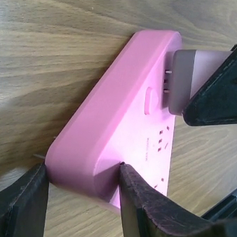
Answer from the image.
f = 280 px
What distance is there between the spot at x=207, y=74 and the plug at pixel x=198, y=80? A rough figure will do. About 6 millimeters
Using depth, how far is the spot at x=129, y=138 from the spot at x=99, y=154? A rough figure will do. About 31 millimeters
Tell me how far into the scene the plug at pixel x=198, y=80 sits, measured from the camera. A rough figure will do. About 175 millimeters
How far would I have to move to get from the spot at x=203, y=83 to the spot at x=38, y=194 in a straight line? A rough figure will do. About 118 millimeters
I need the actual distance from the spot at x=42, y=222 to the spot at x=93, y=110, not the on-screen one. A rough figure will do. About 64 millimeters
Tell me: the spot at x=42, y=222 or the spot at x=129, y=138, which is nearer the camera? The spot at x=42, y=222
